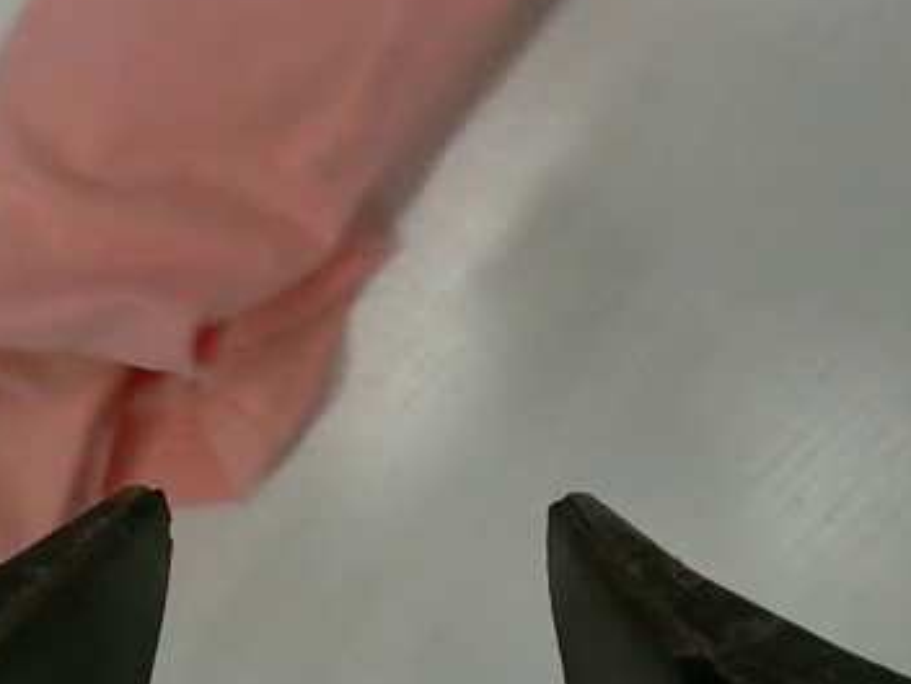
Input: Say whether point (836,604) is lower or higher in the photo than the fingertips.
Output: lower
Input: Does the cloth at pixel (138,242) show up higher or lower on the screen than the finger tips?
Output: higher
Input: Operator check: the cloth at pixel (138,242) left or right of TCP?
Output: left
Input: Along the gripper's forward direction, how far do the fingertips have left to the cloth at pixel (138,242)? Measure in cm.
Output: 8.0 cm
